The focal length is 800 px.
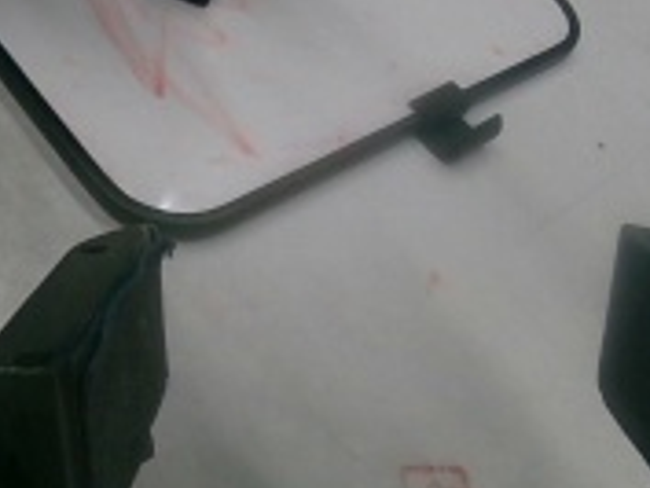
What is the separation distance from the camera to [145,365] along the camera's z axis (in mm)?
93

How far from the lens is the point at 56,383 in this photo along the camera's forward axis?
0.070 meters

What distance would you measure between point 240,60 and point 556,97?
0.091 metres

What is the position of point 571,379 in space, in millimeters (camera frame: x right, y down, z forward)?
(53, 29, 172)

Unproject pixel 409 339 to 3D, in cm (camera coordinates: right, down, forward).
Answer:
(1.7, 2.0, 16.5)

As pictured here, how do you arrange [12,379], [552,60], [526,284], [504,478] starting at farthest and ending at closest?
[552,60]
[526,284]
[504,478]
[12,379]

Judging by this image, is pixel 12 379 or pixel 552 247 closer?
pixel 12 379

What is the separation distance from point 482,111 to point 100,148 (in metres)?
0.101

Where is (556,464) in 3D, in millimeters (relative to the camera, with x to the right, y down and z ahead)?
(46, 44, 159)

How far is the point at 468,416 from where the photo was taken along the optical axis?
0.159 meters

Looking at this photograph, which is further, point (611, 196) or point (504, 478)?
point (611, 196)

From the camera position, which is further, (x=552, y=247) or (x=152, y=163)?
(x=552, y=247)

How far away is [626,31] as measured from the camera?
0.835 feet

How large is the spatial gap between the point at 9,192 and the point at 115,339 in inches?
3.47

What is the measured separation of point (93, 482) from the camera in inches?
2.94

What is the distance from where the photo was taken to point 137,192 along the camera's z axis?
16.2cm

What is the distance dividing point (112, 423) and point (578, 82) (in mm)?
190

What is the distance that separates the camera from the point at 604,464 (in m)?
0.162

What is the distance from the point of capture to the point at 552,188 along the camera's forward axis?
0.667 ft

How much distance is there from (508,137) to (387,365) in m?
0.080

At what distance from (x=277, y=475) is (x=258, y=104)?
86 mm

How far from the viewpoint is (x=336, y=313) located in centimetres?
16.3

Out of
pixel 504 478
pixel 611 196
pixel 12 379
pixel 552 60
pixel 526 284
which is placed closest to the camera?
pixel 12 379
